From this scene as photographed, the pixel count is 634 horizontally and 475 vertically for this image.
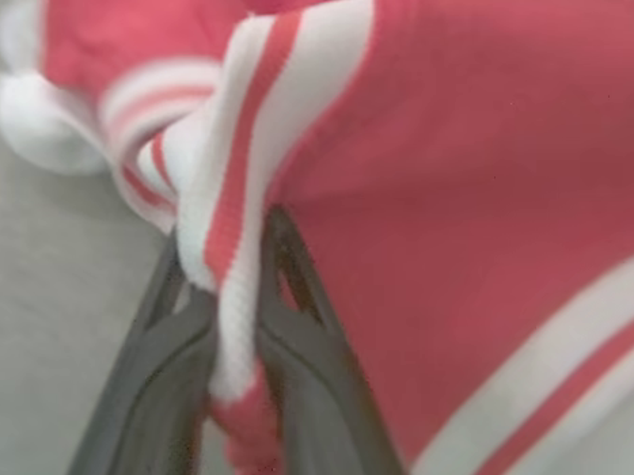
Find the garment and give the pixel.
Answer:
(584,102)

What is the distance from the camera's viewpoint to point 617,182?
0.144 meters

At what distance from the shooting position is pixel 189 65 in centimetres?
13.7

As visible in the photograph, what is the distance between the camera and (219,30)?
0.142m

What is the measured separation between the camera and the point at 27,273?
0.551 feet
